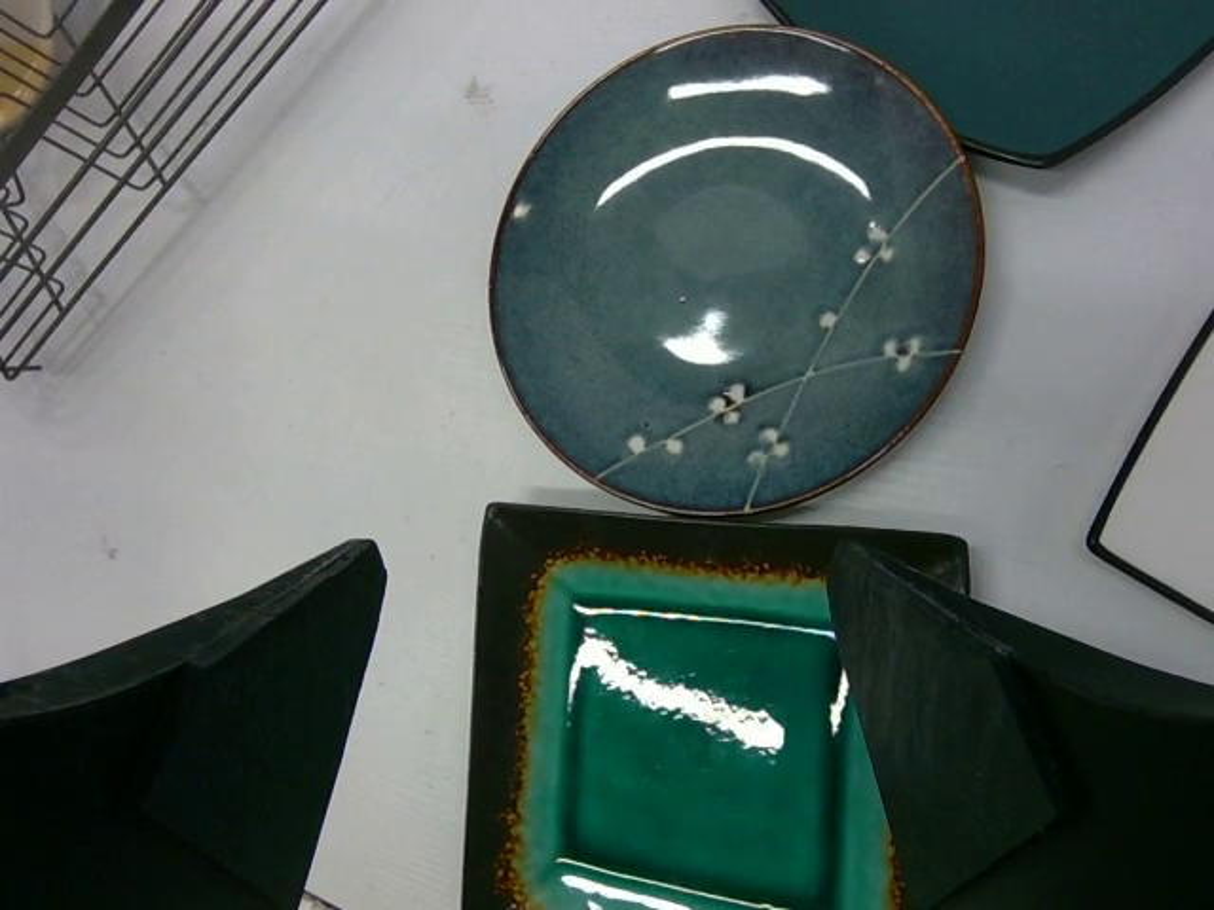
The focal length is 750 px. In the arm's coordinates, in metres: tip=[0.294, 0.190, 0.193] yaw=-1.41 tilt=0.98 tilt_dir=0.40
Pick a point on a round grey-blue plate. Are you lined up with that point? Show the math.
Round grey-blue plate: at (740, 266)
Going straight down, the gripper lands at: (744, 534)
Error right in the image ~ -0.001 m
Error up in the image ~ 0.118 m
Image right, in the arm's axes = (cos(yaw), sin(yaw)) = (cos(-1.41), sin(-1.41)) = (0.160, -0.987)
Image up, in the arm's axes = (-sin(yaw), cos(yaw)) = (0.987, 0.160)
Move = error right * image right + error up * image up = -0.001 * (0.160, -0.987) + 0.118 * (0.987, 0.160) = (0.116, 0.020) m
New position = tip + move = (0.294, 0.190) + (0.116, 0.020) = (0.410, 0.210) m
Length of the move = sqrt(0.116**2 + 0.020**2) = 0.118 m
Lined up (within 0.02 m)? 0.118 >= 0.02, so no
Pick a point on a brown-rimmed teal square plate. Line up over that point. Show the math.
Brown-rimmed teal square plate: at (702, 761)
Going straight down, the gripper lands at: (744, 534)
Error right in the image ~ -0.022 m
Error up in the image ~ -0.098 m
Image right, in the arm's axes = (cos(yaw), sin(yaw)) = (cos(-1.41), sin(-1.41)) = (0.160, -0.987)
Image up, in the arm's axes = (-sin(yaw), cos(yaw)) = (0.987, 0.160)
Move = error right * image right + error up * image up = -0.022 * (0.160, -0.987) + (-0.098) * (0.987, 0.160) = (-0.100, 0.006) m
New position = tip + move = (0.294, 0.190) + (-0.100, 0.006) = (0.194, 0.196) m
Length of the move = sqrt((-0.100)**2 + 0.006**2) = 0.100 m
Lined up already (within 0.02 m)? 0.100 >= 0.02, so no
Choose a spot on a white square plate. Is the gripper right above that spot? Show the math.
White square plate: at (1167, 476)
Going straight down, the gripper lands at: (744, 534)
Error right in the image ~ 0.155 m
Error up in the image ~ 0.021 m
Image right, in the arm's axes = (cos(yaw), sin(yaw)) = (cos(-1.41), sin(-1.41)) = (0.160, -0.987)
Image up, in the arm's axes = (-sin(yaw), cos(yaw)) = (0.987, 0.160)
Move = error right * image right + error up * image up = 0.155 * (0.160, -0.987) + 0.021 * (0.987, 0.160) = (0.046, -0.150) m
New position = tip + move = (0.294, 0.190) + (0.046, -0.150) = (0.340, 0.040) m
Length of the move = sqrt(0.046**2 + (-0.150)**2) = 0.157 m
Lined up (within 0.02 m)? 0.157 >= 0.02, so no
